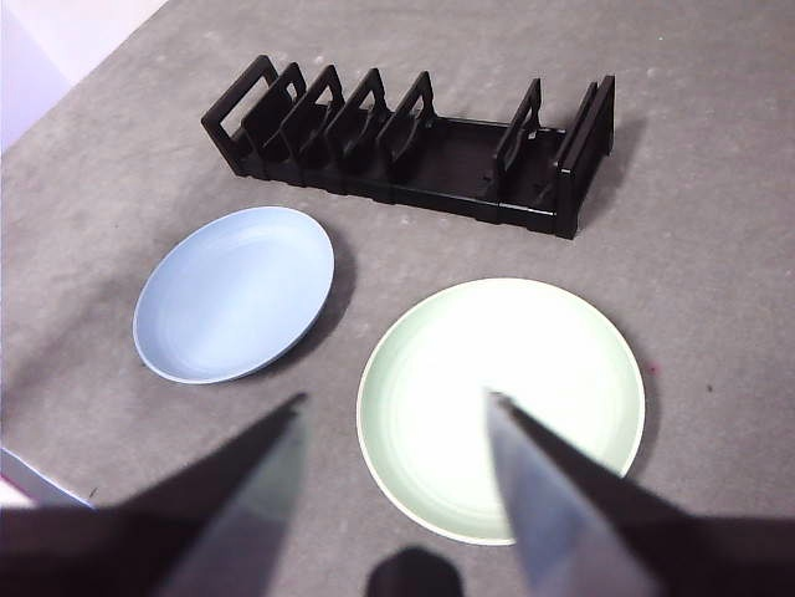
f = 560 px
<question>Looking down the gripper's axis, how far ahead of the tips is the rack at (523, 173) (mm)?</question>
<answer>426 mm more.</answer>
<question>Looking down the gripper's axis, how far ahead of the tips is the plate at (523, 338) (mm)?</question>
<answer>285 mm more.</answer>
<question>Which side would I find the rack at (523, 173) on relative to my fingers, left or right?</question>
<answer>Right, I think.</answer>
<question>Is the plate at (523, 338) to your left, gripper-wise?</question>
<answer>no</answer>
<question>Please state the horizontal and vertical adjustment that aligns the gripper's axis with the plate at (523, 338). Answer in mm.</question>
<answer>Move 93 mm to the right and 119 mm down.</answer>
